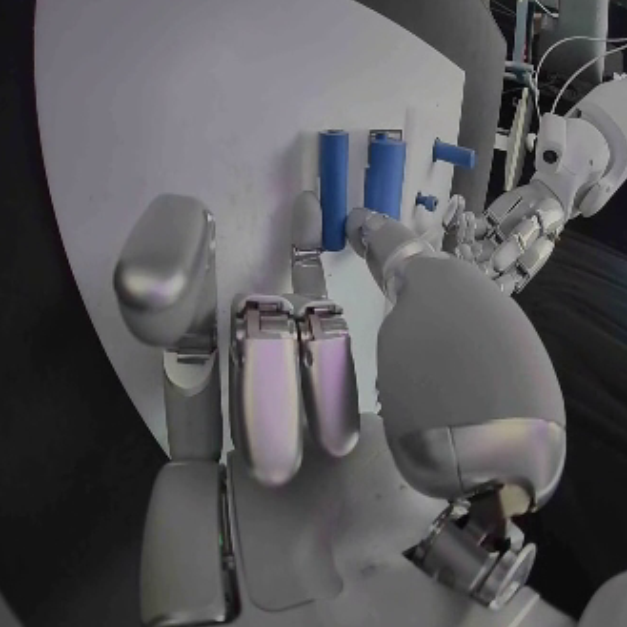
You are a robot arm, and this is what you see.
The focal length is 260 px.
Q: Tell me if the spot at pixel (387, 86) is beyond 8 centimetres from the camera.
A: Yep.
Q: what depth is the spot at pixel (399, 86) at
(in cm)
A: Somewhere near 15.8 centimetres.
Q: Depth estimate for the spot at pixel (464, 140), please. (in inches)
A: It's roughly 11.6 inches from the lens.
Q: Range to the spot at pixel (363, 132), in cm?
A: The camera is 13.3 centimetres from the spot at pixel (363, 132).
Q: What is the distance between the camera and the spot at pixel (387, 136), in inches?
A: 5.6 inches.
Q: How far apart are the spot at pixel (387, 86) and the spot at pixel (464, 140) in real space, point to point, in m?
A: Close to 0.234 metres.
